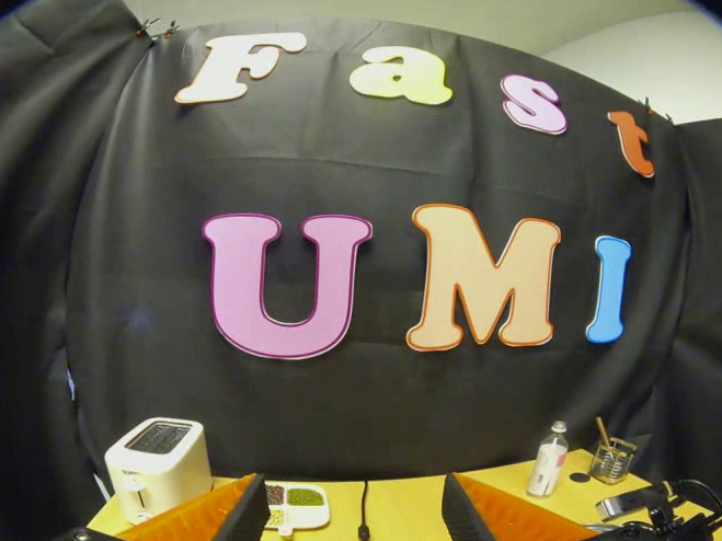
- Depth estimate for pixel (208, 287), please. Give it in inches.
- 23.5 in.
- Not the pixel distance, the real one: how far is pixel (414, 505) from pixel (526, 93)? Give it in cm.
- 106.8 cm.
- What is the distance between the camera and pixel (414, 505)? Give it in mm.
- 492 mm.
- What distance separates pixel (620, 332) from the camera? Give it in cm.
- 70.0 cm.
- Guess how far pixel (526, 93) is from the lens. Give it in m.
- 0.707 m.
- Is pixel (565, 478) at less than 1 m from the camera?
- Yes.
